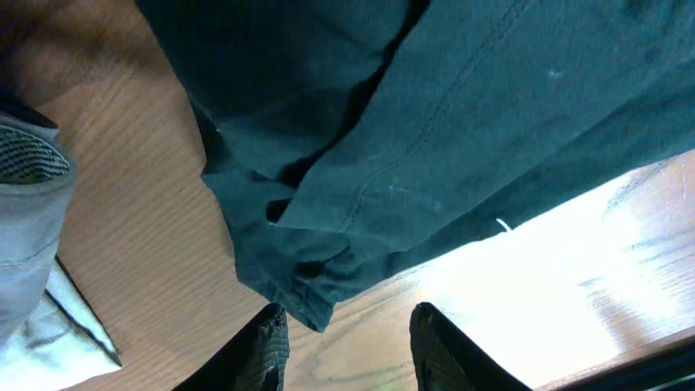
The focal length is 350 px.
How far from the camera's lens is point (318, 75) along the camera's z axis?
0.113 metres

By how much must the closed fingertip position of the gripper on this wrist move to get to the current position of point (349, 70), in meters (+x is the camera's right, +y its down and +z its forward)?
(0.001, -0.074, 0.017)

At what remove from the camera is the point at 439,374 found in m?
0.071

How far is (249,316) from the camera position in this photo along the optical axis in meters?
0.216

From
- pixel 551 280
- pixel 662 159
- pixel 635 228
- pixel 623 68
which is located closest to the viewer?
pixel 623 68

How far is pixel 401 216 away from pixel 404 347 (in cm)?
13.6

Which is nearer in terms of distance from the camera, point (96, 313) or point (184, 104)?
point (184, 104)

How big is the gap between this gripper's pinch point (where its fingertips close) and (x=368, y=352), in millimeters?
171

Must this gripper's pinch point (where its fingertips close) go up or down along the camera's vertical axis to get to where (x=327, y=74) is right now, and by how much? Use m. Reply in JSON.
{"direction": "up", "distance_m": 0.073}

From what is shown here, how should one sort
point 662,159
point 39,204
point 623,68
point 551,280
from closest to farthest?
point 39,204 → point 623,68 → point 662,159 → point 551,280

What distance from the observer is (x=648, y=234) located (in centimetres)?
19.9

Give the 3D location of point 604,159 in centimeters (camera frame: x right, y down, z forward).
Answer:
(11.0, -1.6, 15.1)

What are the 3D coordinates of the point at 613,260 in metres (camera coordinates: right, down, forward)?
(0.157, 0.038, 0.209)

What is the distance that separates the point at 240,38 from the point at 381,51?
4.4 cm

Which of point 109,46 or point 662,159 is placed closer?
point 109,46

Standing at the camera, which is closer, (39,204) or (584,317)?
(39,204)

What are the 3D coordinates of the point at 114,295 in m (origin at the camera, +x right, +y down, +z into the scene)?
(-0.133, 0.057, 0.198)

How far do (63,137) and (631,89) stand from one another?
22.2 centimetres

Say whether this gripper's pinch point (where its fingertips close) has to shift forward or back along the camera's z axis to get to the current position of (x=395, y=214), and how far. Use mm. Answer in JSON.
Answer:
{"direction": "forward", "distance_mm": 56}

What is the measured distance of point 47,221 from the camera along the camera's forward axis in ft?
0.323

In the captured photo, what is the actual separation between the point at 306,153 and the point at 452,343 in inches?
3.20

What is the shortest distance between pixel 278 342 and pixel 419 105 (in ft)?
0.281

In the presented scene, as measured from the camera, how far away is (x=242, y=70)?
112mm

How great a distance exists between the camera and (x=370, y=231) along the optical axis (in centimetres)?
15.5

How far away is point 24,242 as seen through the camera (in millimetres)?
100

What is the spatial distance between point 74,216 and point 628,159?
25.2 cm

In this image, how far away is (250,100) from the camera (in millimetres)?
116
